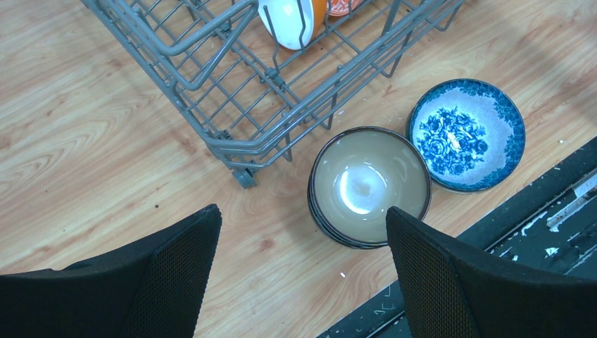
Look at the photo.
Operator: Which of pixel (x=302, y=281) and pixel (x=560, y=68) is at the greater distance from the camera?
Robot: Pixel (x=560, y=68)
Operator: Distance between pixel (x=401, y=105) and pixel (x=310, y=224) please
Robot: Approx. 20.4 centimeters
Operator: Is pixel (x=38, y=227) at less than 17 centimeters from the camera? (Y/N)
Robot: N
Operator: i need the depth for pixel (x=401, y=105)
Robot: Approx. 41.4 centimeters
